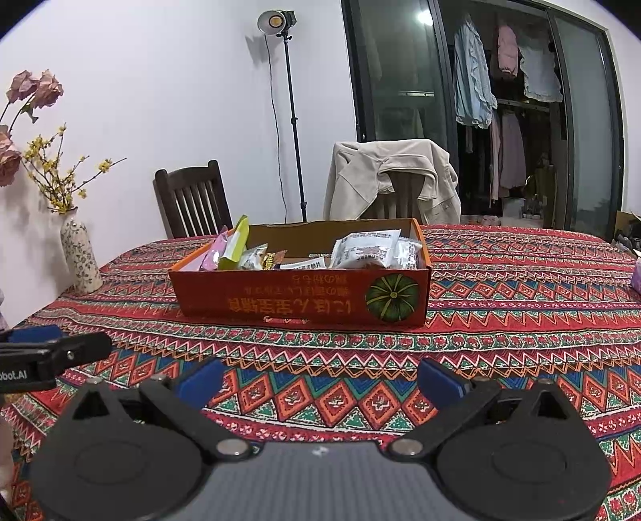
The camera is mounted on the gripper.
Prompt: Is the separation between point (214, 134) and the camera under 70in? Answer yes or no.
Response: Yes.

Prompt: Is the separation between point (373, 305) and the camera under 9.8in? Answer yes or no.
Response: No.

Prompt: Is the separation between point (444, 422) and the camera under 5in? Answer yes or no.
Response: Yes.

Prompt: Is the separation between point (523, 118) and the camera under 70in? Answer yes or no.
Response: No.

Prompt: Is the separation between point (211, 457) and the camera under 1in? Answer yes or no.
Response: No.

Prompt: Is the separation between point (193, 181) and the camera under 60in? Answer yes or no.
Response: Yes.

